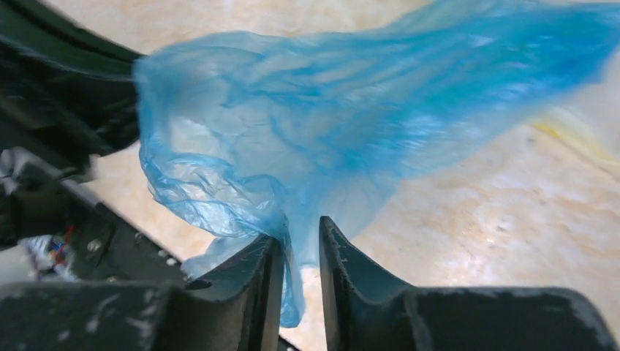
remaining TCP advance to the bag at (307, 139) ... 0.157 m
